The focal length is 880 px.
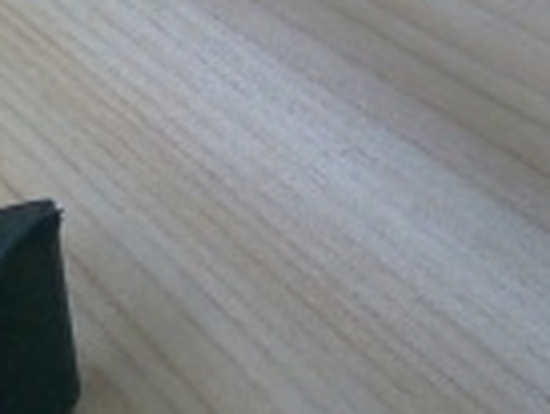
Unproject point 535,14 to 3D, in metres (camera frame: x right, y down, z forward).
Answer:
(0.035, -0.026, 0.113)

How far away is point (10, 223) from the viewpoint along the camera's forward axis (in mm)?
81

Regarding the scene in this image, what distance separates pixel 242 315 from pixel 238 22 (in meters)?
0.04

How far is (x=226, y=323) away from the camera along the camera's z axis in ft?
0.33

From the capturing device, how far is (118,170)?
11.2cm

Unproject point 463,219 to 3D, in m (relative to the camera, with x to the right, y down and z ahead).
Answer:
(0.023, 0.001, 0.103)

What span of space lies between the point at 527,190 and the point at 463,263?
0.48 inches

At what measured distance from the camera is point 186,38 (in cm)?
11.9

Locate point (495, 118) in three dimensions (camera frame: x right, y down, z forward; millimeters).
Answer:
(28, -11, 107)

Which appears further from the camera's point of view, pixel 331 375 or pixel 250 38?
pixel 250 38

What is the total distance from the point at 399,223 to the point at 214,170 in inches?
0.94

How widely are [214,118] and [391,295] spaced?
33 millimetres

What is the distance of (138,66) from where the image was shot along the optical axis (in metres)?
0.12

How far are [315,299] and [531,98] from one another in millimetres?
38

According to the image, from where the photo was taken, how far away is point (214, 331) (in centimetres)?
10.2

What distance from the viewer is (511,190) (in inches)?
4.06

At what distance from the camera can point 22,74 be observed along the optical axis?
12.0 cm

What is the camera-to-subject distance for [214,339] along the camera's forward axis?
10.1 centimetres
